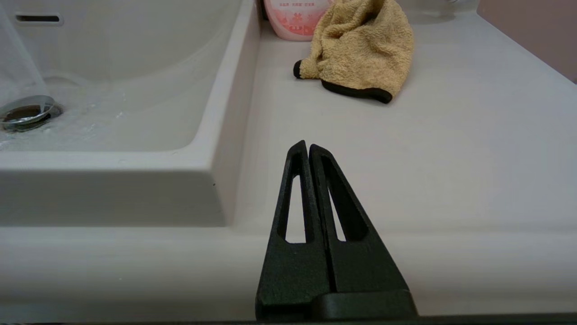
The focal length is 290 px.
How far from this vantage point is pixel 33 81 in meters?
0.437

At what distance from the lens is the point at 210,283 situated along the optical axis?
17.6cm

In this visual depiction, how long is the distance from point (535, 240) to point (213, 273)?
0.684 feet

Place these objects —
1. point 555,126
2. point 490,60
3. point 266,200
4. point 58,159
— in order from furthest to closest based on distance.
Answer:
point 490,60 > point 555,126 > point 266,200 > point 58,159

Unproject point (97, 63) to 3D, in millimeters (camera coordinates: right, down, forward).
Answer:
(-280, -151, 423)

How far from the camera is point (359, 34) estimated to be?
1.062 ft

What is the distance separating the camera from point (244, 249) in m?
0.184

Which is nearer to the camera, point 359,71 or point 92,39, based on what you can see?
point 359,71

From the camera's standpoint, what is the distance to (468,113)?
0.958 ft

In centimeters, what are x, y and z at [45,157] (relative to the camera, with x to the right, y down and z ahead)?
(-14.0, -0.5, 16.7)

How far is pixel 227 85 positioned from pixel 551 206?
0.855ft

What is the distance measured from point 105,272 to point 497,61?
1.534 ft

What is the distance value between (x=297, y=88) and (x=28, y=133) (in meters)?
0.345

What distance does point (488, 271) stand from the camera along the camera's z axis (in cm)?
17.8

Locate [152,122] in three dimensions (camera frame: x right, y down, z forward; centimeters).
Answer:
(-16.3, -5.2, 34.7)

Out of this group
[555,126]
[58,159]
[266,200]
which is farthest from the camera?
[555,126]

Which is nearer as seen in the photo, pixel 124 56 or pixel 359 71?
pixel 359 71

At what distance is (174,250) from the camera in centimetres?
18.5

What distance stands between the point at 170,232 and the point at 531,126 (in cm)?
33.5

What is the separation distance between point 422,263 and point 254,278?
4.08 inches

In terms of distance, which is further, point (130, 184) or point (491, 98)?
point (491, 98)

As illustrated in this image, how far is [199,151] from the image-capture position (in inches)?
6.82

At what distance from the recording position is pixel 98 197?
0.584ft
